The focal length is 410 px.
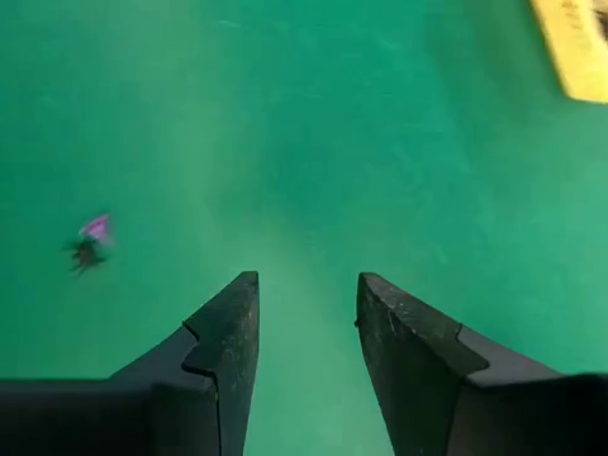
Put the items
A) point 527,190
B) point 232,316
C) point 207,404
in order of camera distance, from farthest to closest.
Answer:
point 527,190 > point 232,316 > point 207,404

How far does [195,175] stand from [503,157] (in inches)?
9.29

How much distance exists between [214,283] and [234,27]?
192 mm

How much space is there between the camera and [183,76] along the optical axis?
0.299 meters

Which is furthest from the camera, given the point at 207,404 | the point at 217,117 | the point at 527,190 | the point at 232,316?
the point at 527,190

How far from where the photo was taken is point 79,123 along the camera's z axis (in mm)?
298

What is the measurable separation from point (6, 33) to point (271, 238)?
24.5 cm

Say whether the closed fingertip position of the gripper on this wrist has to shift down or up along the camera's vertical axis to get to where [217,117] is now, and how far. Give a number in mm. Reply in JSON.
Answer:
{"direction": "up", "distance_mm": 101}

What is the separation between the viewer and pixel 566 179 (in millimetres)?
332

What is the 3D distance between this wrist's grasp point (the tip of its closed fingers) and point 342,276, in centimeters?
22.3

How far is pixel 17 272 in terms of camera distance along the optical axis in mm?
309

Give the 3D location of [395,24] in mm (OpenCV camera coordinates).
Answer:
(67, -149, 306)

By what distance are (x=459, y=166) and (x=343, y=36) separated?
131 mm

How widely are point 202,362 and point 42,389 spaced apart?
1.11 inches

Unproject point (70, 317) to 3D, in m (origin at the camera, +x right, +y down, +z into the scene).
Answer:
(-0.186, 0.071, 0.317)

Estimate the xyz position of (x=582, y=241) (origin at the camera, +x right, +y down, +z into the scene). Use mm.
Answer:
(221, 11, 340)

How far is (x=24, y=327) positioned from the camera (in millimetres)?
316

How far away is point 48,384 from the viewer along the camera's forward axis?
0.122ft

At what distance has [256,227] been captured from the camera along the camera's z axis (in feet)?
1.046

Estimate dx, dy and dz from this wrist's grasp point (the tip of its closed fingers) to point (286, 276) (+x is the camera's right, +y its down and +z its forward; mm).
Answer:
(-18, 20, 216)

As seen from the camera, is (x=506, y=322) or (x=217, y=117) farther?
(x=506, y=322)

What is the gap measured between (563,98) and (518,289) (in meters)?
0.151

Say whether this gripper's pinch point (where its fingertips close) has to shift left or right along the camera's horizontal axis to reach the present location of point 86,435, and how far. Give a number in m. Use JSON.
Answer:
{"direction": "left", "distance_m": 0.023}

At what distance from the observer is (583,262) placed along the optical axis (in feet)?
1.125

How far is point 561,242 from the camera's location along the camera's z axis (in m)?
0.339

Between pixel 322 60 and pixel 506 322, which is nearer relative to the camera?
pixel 322 60
